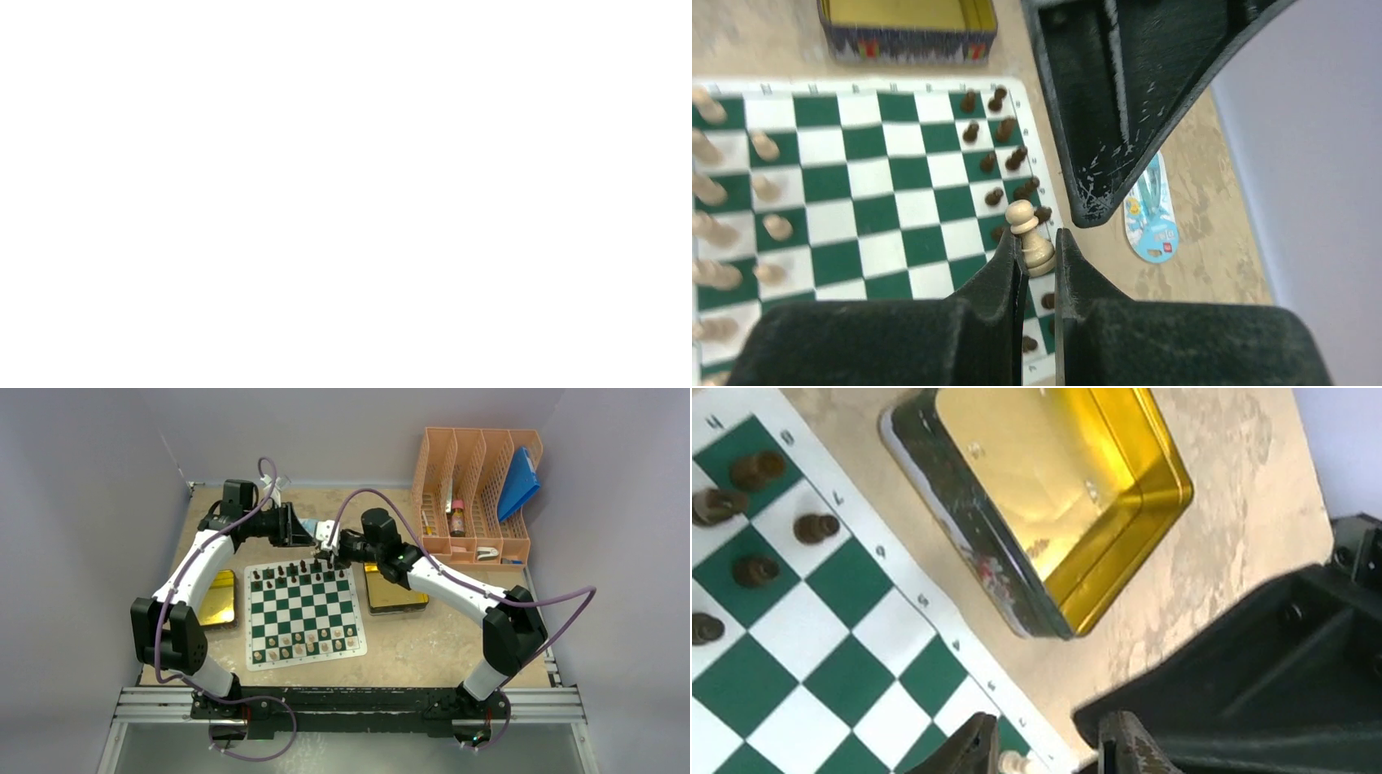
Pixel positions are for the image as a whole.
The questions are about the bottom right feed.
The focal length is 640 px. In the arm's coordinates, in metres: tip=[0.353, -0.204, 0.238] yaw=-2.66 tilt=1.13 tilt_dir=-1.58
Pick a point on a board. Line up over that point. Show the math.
Board: at (792, 699)
Going straight down, the gripper lands at: (738, 697)
Gap right in the picture ≈ 0.025 m
Gap up in the picture ≈ -0.002 m
Picture right, in the arm's axes = (cos(yaw), sin(yaw)) = (cos(-2.66), sin(-2.66)) = (-0.886, -0.463)
Picture up, in the arm's axes = (-sin(yaw), cos(yaw)) = (0.463, -0.886)
Move = gap right * picture right + gap up * picture up = 0.025 * (-0.886, -0.463) + (-0.002) * (0.463, -0.886) = (-0.023, -0.010) m
Target = tip + move = (0.353, -0.204) + (-0.023, -0.010) = (0.330, -0.214) m
Distance to move = sqrt((-0.023)^2 + (-0.010)^2) = 0.025 m
Lined up before the move (within 0.02 m)? 0.025 >= 0.02, so no
